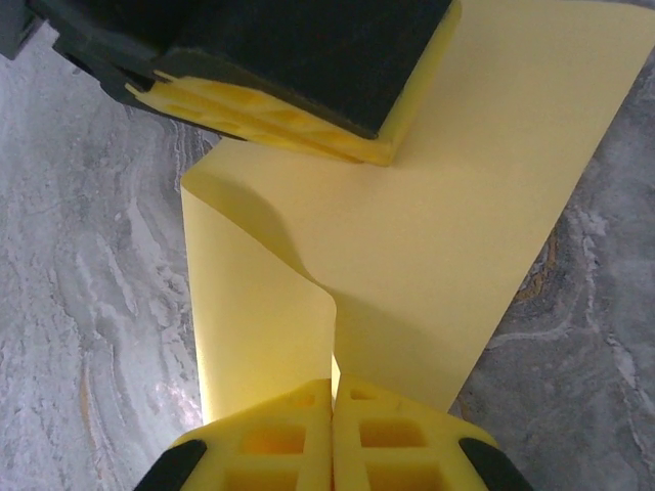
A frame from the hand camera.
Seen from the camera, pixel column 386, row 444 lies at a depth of 0.072 meters.
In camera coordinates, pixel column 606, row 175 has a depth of 0.101 meters.
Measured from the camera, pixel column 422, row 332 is 0.100 meters away.
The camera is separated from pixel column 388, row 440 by 0.072 meters.
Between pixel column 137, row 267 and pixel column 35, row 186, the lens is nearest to pixel column 137, row 267.
